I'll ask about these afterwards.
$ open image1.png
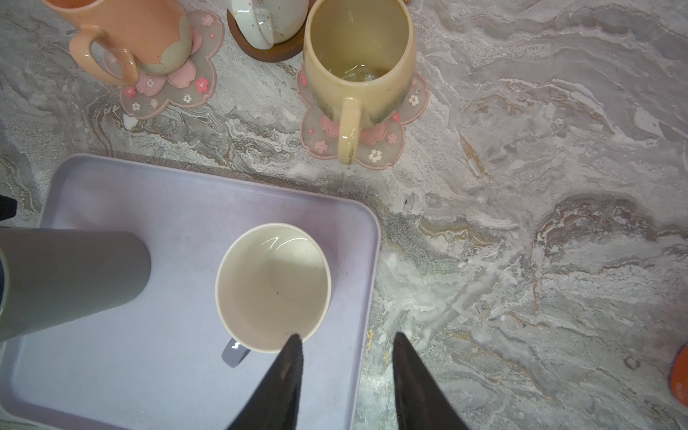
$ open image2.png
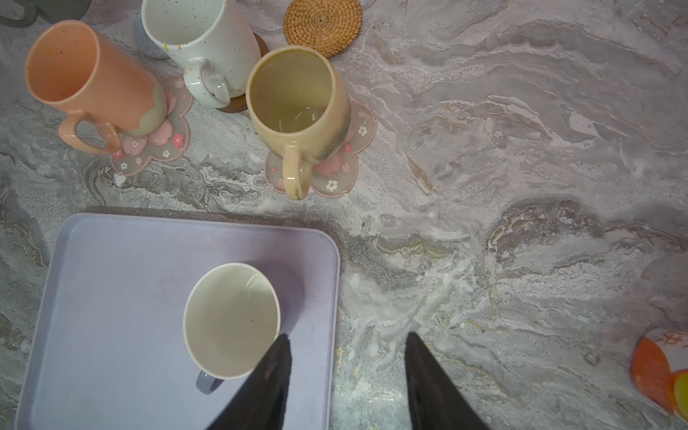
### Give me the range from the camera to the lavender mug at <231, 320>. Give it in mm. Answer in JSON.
{"answer_mm": 253}

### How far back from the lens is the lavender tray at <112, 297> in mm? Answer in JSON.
{"answer_mm": 310}

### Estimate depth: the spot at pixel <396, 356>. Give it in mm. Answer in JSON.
{"answer_mm": 265}

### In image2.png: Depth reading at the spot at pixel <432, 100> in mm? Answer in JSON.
{"answer_mm": 300}

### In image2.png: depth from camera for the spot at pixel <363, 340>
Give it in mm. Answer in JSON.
{"answer_mm": 271}

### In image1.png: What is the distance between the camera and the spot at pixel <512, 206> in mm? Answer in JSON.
{"answer_mm": 259}

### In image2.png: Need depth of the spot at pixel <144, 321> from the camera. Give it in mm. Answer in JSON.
{"answer_mm": 301}

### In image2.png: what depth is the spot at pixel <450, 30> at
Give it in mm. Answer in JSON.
{"answer_mm": 310}

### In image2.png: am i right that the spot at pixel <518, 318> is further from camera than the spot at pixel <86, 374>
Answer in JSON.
{"answer": false}

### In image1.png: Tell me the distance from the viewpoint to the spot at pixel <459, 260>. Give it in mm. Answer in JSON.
{"answer_mm": 257}

